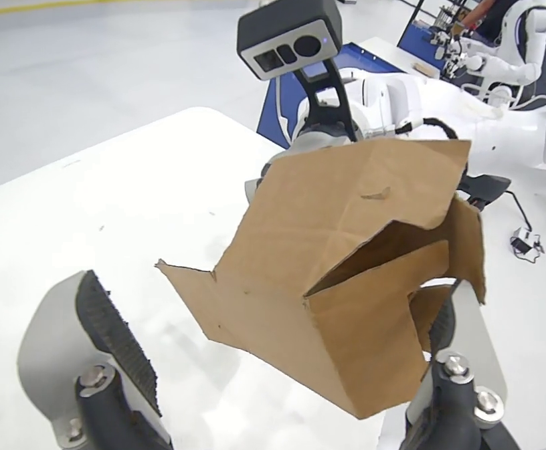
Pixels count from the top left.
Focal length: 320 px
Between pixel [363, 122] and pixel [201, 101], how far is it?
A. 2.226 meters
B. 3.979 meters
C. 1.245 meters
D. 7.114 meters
A
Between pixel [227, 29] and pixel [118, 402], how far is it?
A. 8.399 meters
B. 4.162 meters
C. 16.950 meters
B
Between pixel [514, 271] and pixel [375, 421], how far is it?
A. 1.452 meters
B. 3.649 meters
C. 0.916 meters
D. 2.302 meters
D
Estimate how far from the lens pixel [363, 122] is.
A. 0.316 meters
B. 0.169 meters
A
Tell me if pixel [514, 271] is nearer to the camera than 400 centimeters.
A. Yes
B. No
A
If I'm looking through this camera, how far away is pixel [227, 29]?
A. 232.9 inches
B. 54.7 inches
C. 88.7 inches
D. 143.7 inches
D
